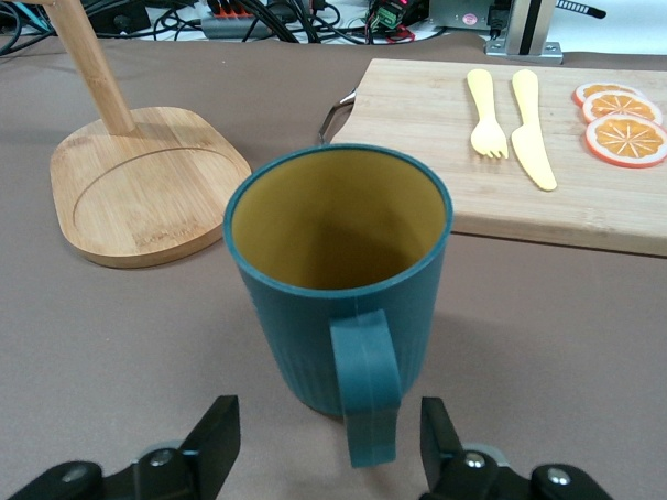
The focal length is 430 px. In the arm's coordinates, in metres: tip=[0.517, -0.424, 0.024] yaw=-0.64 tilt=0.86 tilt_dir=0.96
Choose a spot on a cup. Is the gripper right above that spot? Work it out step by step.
Cup: at (336, 230)
Spot straight below the gripper: (335, 461)
Offset right in the picture ≈ 0.003 m
Offset up in the picture ≈ 0.086 m
Picture right, in the arm's axes = (cos(yaw), sin(yaw)) = (cos(-0.64), sin(-0.64)) = (0.802, -0.597)
Picture up, in the arm's axes = (-sin(yaw), cos(yaw)) = (0.597, 0.802)
Move = offset right * picture right + offset up * picture up = 0.003 * (0.802, -0.597) + 0.086 * (0.597, 0.802) = (0.054, 0.067) m
Target = tip + move = (0.517, -0.424) + (0.054, 0.067) = (0.571, -0.357) m
Distance to move = sqrt(0.054^2 + 0.067^2) = 0.086 m
Lined up (within 0.02 m)? 0.086 >= 0.02, so no
